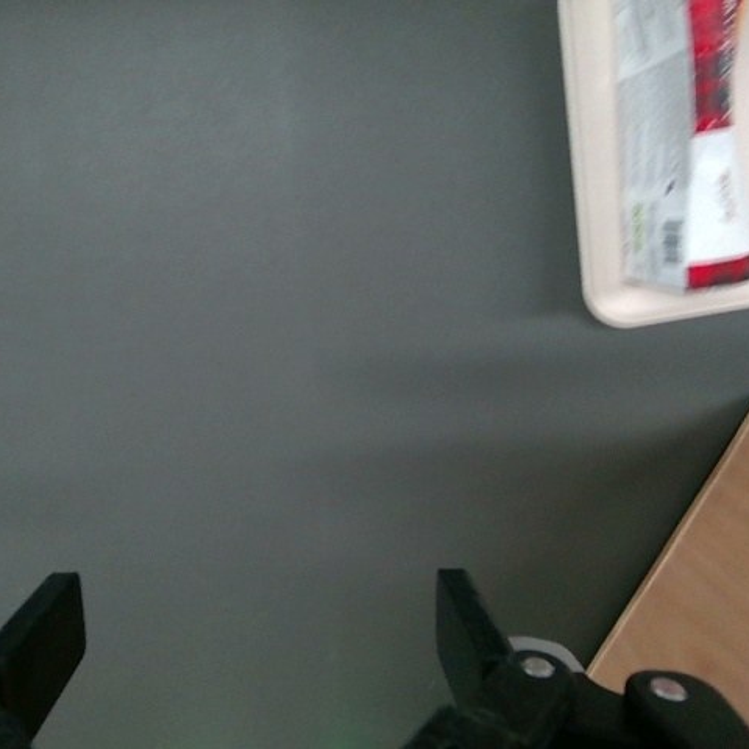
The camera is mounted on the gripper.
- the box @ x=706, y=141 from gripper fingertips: 37.0 cm
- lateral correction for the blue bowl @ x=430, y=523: not in this picture
